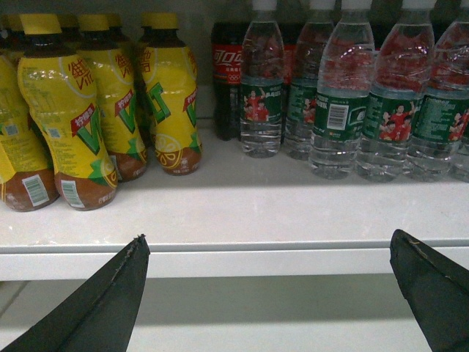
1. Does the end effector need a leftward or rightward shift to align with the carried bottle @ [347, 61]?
right
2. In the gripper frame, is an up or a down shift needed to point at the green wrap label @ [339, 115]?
down
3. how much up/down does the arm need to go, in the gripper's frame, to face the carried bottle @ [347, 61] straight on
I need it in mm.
20 millimetres up
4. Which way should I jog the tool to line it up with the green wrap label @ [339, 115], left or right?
right
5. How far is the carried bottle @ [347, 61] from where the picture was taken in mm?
338 millimetres
